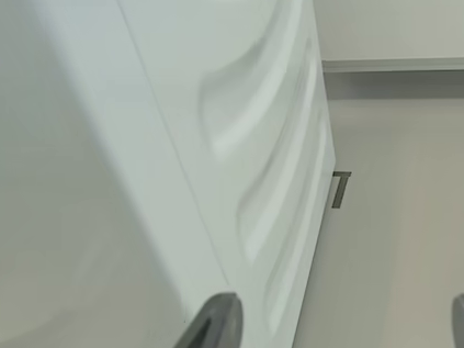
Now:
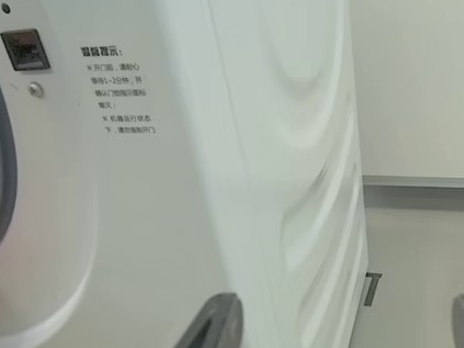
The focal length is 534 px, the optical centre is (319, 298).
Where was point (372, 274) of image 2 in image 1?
[340, 173]
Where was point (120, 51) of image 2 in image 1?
out of view
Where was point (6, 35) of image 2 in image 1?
out of view
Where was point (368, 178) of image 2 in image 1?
[329, 63]
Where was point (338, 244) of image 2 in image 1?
[291, 134]
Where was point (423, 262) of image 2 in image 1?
[397, 157]
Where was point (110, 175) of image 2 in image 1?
out of view
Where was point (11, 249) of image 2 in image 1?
out of view
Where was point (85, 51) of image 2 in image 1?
out of view
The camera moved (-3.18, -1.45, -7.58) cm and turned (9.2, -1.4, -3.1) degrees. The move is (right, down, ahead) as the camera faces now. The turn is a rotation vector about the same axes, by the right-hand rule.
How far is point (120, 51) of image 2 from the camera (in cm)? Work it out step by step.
Match in image 1: out of view, so can't triangulate
Depth by eye ≈ 26.5 cm
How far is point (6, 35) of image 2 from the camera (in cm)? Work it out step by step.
Match in image 1: out of view, so can't triangulate
Depth by eye ≈ 29.0 cm
